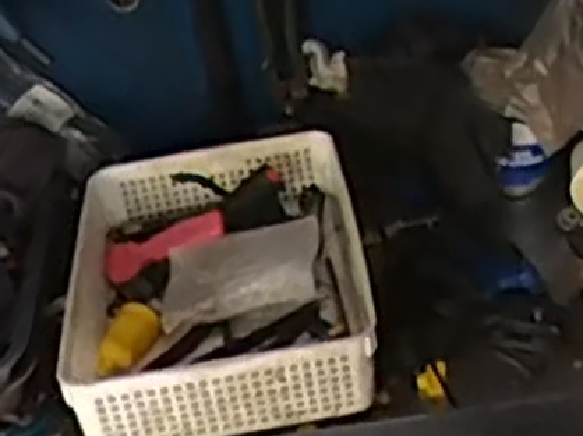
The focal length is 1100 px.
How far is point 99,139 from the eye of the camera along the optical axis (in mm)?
1193

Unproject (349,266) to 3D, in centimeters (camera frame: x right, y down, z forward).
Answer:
(5.3, 4.4, 99.8)

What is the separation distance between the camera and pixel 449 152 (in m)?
1.11

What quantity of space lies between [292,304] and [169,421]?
0.15m

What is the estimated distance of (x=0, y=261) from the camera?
1.04 m

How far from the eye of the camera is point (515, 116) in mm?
1010

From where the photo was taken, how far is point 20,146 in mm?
1098

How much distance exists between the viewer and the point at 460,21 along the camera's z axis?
1.20m

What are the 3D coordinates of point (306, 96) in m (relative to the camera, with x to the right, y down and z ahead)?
(0.015, -0.128, 1.152)

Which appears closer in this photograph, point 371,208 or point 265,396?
point 265,396

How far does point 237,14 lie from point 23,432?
447mm

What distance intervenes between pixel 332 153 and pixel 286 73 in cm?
10.8

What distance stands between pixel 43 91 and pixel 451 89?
1.401 feet

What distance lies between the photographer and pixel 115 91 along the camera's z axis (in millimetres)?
1153

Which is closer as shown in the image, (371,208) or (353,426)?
(353,426)

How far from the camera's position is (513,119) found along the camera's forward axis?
3.332ft

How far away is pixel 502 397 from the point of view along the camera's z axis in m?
0.85

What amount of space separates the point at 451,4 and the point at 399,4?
0.09 m

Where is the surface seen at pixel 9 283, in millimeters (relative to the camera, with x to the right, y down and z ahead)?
(-244, 55, 993)

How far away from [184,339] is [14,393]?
0.15 meters
